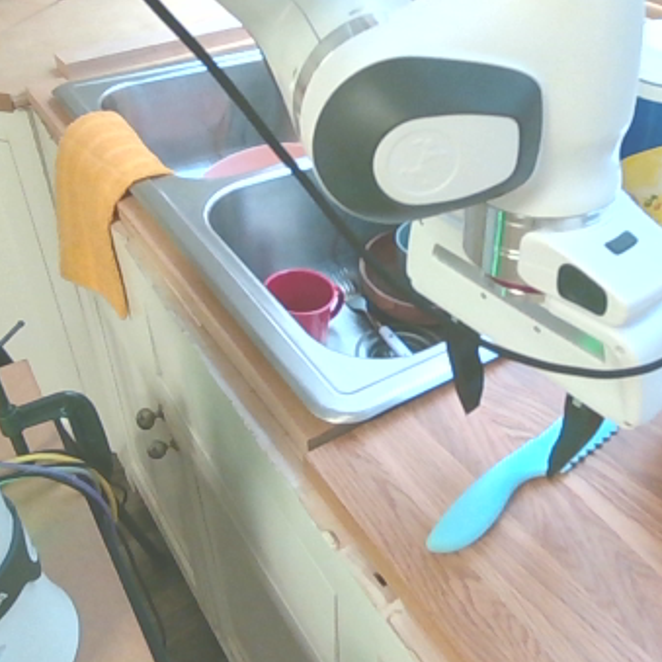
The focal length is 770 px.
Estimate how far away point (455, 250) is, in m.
0.509
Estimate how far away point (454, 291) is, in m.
0.524
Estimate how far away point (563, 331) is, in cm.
45.6
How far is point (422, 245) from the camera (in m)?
0.532
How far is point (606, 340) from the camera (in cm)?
42.7
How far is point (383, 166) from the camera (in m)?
0.351
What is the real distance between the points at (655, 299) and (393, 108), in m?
0.174
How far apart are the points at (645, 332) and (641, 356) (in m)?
0.013
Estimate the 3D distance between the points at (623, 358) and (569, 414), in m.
0.089
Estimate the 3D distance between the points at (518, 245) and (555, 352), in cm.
8.4
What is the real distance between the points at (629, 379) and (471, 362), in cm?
15.7
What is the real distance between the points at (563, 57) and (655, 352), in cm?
16.5
